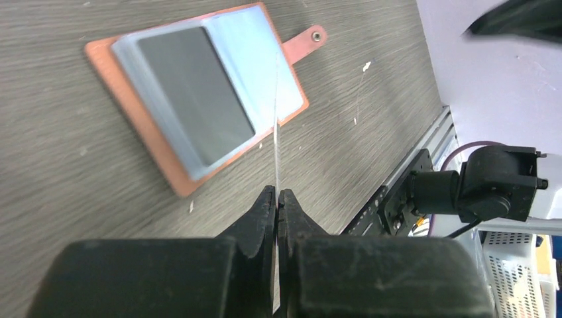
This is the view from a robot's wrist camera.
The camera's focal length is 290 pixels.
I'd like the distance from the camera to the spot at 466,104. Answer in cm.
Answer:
60.8 cm
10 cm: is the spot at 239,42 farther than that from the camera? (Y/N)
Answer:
Y
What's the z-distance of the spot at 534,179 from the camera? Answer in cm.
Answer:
30.8 cm
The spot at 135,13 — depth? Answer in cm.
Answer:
18.0 cm
